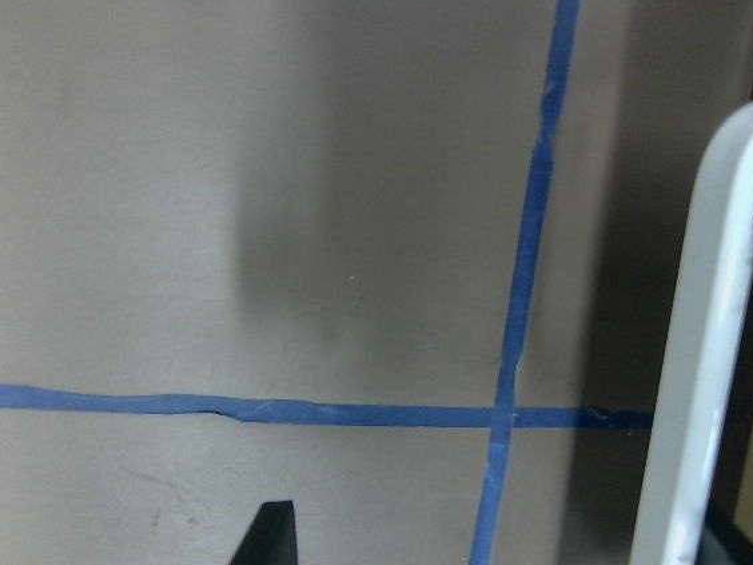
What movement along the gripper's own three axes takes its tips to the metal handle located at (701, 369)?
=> Right 5.4 cm, then up 3.9 cm, then back 0.5 cm.
